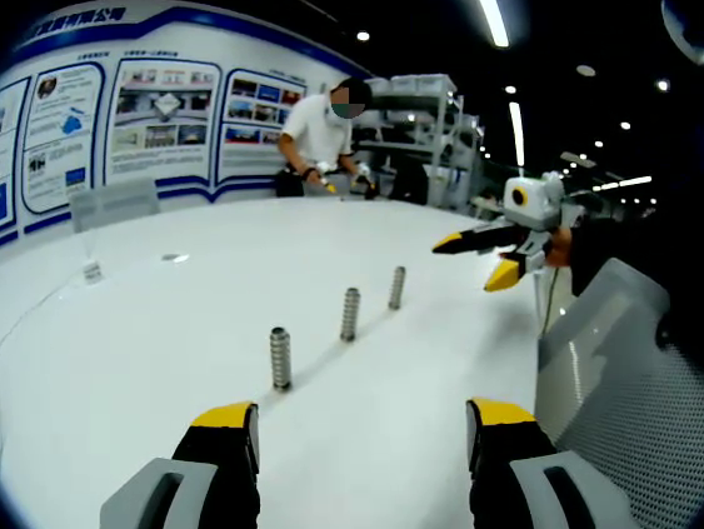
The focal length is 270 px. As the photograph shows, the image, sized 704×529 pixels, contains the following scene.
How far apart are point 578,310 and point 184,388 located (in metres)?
0.446

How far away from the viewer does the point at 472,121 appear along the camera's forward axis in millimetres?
2927

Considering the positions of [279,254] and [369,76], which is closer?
[279,254]

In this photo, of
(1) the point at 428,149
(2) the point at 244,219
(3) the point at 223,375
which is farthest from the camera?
(1) the point at 428,149

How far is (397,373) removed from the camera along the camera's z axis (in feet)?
0.751

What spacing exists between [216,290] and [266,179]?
2346 mm

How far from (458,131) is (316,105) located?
6.673ft

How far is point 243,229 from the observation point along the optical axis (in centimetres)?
65.9

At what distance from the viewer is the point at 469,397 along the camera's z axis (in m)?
0.201

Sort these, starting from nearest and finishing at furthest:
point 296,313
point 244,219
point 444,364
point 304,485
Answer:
1. point 304,485
2. point 444,364
3. point 296,313
4. point 244,219

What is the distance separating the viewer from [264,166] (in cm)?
234.1

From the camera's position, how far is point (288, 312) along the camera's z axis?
311 millimetres

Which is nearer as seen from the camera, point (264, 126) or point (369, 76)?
point (264, 126)

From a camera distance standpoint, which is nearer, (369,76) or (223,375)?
(223,375)

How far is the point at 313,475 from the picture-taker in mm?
126

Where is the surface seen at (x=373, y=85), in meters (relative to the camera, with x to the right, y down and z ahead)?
(0.214, -1.910, 2.352)

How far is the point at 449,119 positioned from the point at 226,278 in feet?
10.426

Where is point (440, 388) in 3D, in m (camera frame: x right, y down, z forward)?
(0.081, 0.112, 0.213)

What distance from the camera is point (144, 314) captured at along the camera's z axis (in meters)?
0.251

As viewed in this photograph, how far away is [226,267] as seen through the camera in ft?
1.366

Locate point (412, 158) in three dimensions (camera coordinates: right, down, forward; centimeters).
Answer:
(55.2, -99.7, 229.1)

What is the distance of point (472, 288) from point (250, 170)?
2328mm

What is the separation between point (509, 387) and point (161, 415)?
314mm
